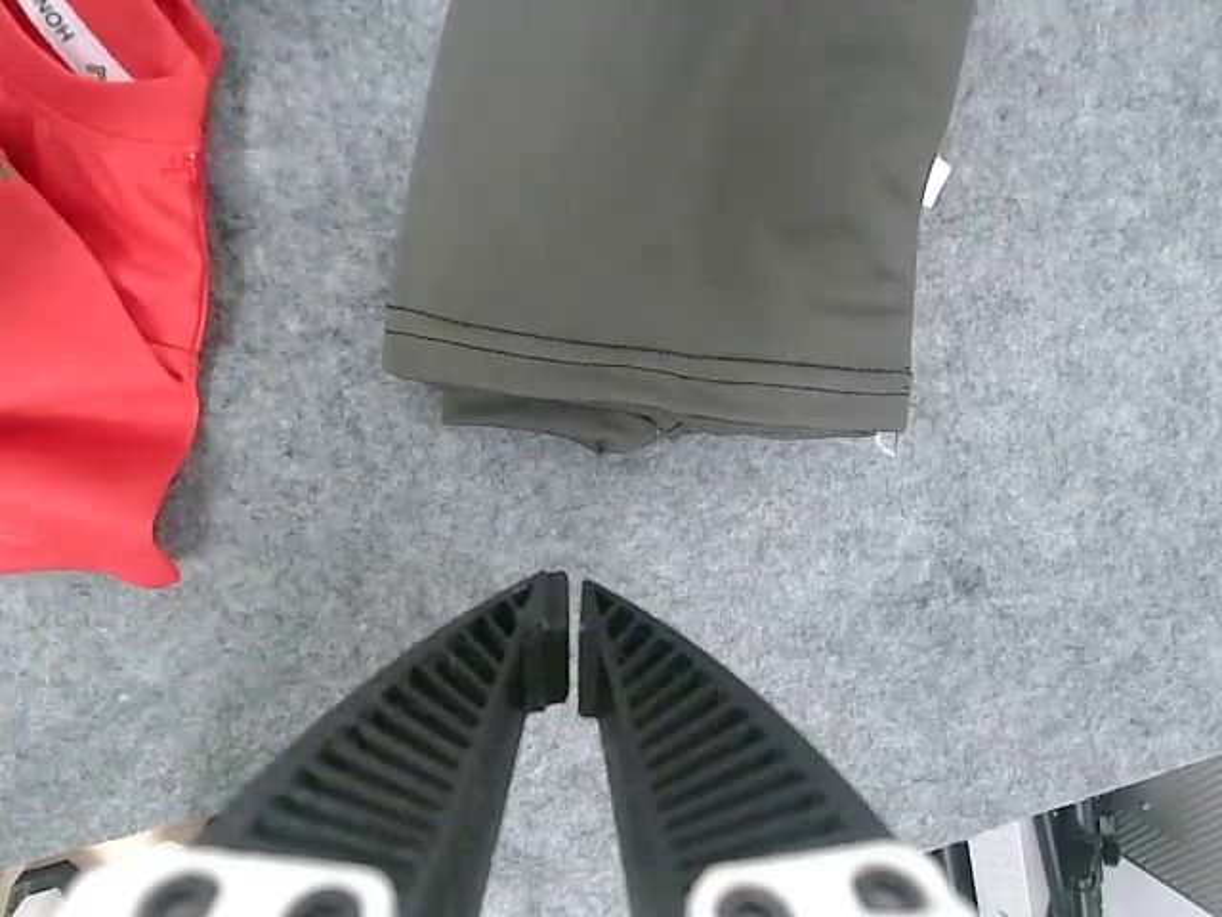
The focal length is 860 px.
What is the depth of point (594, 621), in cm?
12.4
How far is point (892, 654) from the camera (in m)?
0.315
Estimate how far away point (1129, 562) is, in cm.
33.1
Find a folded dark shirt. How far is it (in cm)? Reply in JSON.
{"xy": [678, 211], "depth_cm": 25.4}
